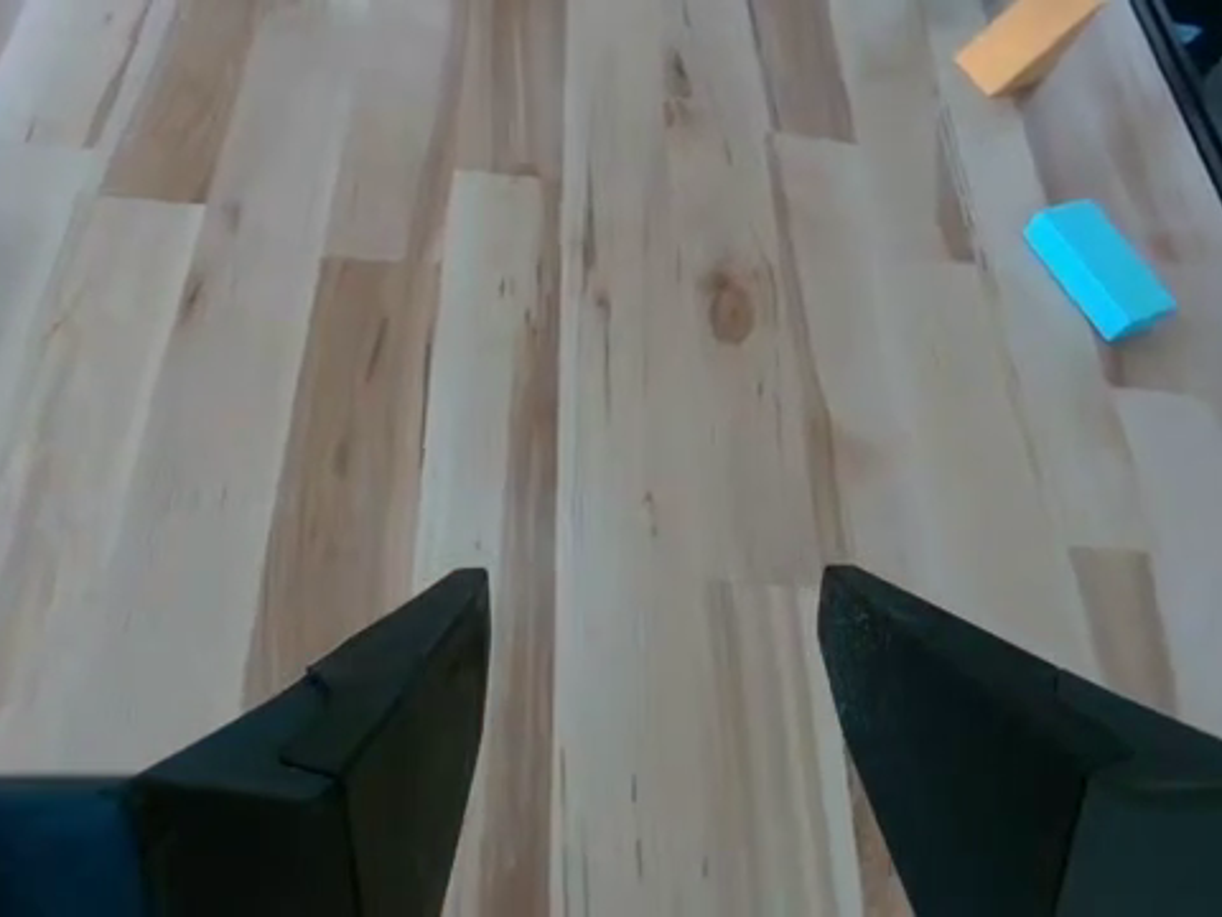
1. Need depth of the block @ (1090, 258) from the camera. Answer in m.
0.340 m.
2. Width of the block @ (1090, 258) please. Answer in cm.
3.3 cm.
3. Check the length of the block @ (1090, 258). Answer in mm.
63 mm.
